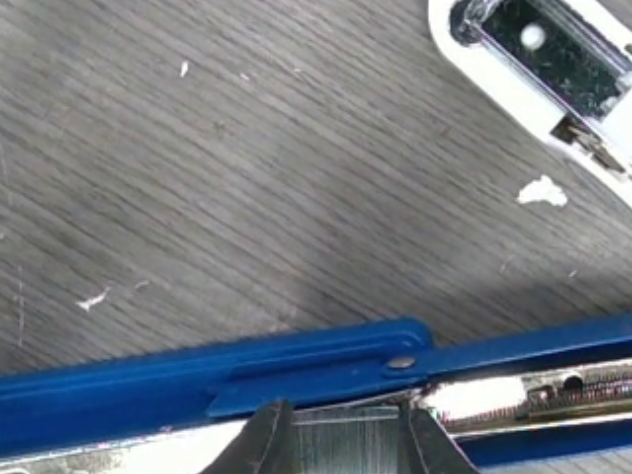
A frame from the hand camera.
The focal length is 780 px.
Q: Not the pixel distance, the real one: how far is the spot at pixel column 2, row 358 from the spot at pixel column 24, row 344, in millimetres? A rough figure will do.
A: 7
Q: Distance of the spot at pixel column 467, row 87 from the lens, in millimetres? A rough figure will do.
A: 170
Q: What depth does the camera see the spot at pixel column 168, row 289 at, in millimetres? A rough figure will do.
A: 183
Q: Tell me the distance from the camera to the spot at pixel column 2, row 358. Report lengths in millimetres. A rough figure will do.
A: 190
